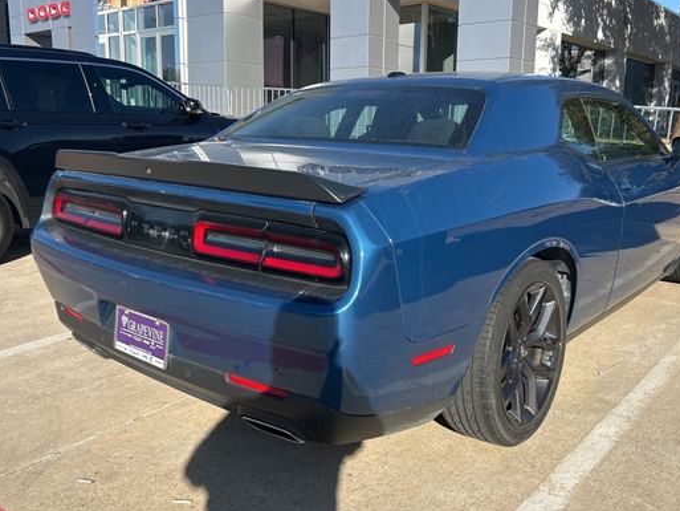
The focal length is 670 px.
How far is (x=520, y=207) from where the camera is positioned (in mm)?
2681

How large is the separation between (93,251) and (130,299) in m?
0.36

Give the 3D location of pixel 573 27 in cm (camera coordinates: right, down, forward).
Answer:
(750, -733, 2134)

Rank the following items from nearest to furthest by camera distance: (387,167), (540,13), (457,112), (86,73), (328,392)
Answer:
1. (328,392)
2. (387,167)
3. (457,112)
4. (86,73)
5. (540,13)

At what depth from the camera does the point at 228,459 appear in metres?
2.84

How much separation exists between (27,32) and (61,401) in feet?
92.1

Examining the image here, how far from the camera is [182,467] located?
2780 millimetres

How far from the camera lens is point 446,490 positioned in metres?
2.61

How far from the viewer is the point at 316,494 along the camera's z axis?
2.60 meters

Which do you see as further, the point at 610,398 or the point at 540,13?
the point at 540,13

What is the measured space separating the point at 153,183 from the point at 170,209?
0.46ft

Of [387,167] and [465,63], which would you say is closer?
[387,167]

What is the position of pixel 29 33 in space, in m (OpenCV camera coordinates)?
(-12.51, -8.94, 27.39)

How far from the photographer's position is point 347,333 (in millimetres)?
2004

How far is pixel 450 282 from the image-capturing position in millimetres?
2275

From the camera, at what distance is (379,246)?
2.03 m

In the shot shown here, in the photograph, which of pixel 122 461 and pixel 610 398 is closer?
pixel 122 461

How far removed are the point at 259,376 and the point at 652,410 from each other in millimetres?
2142

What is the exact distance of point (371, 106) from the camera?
3.44 metres

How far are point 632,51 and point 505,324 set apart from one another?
88.7 feet

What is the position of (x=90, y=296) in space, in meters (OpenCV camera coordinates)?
(-1.02, 0.17, 2.78)

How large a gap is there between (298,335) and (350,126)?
1610mm

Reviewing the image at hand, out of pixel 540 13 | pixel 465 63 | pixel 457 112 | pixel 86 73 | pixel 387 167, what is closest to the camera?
pixel 387 167
